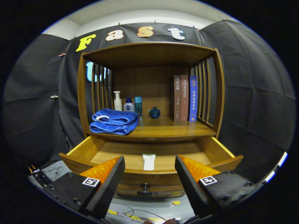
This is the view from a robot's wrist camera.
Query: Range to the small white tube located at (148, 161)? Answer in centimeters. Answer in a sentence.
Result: The distance between the camera and the small white tube located at (148, 161) comes out to 34 centimeters.
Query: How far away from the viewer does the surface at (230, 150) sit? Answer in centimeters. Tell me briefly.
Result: The surface at (230, 150) sits 65 centimeters from the camera.
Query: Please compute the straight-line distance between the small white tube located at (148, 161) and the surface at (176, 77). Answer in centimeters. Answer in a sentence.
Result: The distance of the small white tube located at (148, 161) from the surface at (176, 77) is about 45 centimeters.
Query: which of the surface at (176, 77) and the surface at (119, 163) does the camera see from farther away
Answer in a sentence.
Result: Measured from the camera, the farther of the surface at (176, 77) and the surface at (119, 163) is the surface at (176, 77).
